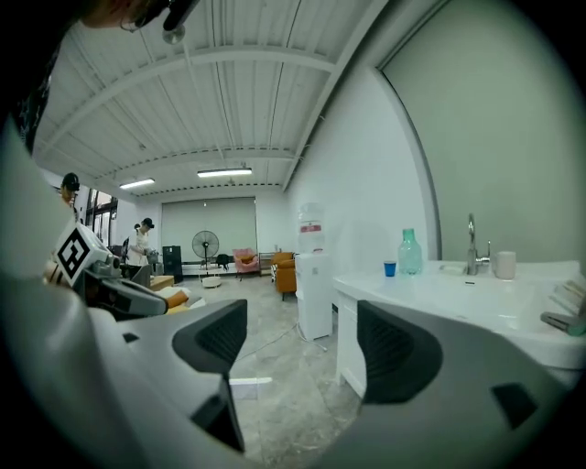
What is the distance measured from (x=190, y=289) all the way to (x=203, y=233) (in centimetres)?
175.2

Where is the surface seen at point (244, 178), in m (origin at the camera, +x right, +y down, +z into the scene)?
(-1.552, -1.607, 3.824)

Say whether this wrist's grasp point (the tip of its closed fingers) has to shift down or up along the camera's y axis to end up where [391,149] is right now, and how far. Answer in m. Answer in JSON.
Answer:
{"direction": "up", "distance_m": 0.631}

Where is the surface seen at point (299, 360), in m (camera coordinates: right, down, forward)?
(0.030, 1.061, 0.901)

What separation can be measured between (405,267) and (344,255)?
873mm

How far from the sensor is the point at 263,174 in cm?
373.6

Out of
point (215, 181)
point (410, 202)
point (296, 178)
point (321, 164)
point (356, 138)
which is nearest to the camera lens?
point (410, 202)

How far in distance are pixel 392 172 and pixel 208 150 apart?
3.175 m

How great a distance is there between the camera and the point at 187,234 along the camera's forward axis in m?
3.828

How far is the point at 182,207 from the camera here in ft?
12.624

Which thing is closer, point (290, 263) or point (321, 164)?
point (321, 164)

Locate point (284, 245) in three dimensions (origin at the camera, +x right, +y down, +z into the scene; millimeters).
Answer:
(-378, 412, 4374)

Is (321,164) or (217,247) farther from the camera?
(217,247)

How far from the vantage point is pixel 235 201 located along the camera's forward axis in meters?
4.252

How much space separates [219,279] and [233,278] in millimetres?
762

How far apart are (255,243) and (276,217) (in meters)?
1.045

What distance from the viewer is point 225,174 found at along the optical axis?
2.724 meters

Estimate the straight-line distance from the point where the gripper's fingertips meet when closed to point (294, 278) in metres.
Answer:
2.186

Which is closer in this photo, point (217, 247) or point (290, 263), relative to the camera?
point (290, 263)

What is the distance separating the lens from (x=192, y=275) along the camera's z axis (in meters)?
3.614

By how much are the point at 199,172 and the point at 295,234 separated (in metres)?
2.731

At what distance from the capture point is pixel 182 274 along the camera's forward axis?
3.462 metres

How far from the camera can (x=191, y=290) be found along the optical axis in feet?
8.283

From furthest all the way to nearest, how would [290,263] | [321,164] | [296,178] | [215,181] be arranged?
1. [215,181]
2. [296,178]
3. [290,263]
4. [321,164]

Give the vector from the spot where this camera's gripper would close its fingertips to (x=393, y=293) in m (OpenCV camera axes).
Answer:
(0.335, 0.155, 0.283)

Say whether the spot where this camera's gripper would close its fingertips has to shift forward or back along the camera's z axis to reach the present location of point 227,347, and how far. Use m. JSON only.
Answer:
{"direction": "back", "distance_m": 0.049}

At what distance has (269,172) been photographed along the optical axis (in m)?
3.666
